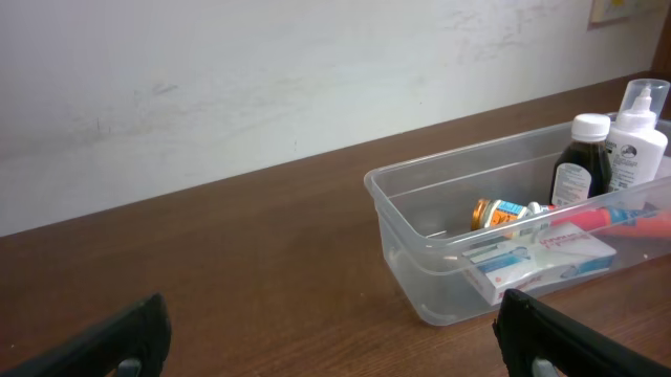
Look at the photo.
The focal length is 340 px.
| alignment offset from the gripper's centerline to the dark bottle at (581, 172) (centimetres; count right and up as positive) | (+25.7, -6.7) |
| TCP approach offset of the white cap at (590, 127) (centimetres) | 25.9 |
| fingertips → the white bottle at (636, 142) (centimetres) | 38.3 |
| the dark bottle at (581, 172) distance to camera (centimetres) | 35.3 |
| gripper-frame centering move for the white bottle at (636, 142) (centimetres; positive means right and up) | (+29.3, -3.1) |
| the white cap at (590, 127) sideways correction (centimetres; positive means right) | +25.4 |
